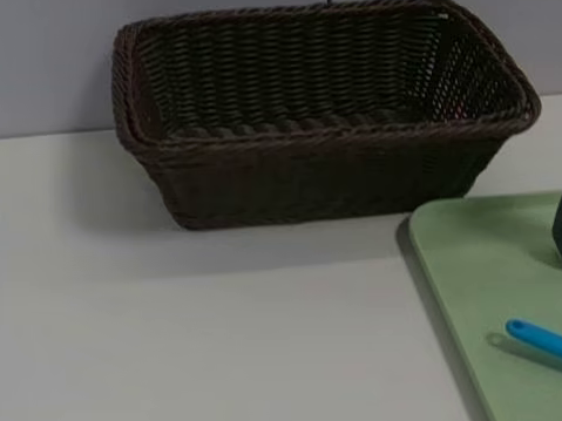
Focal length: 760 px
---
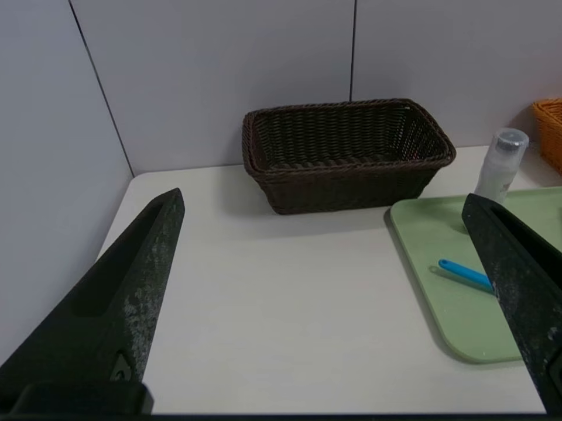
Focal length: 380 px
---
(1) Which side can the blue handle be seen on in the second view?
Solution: right
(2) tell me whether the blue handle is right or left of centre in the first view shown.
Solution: right
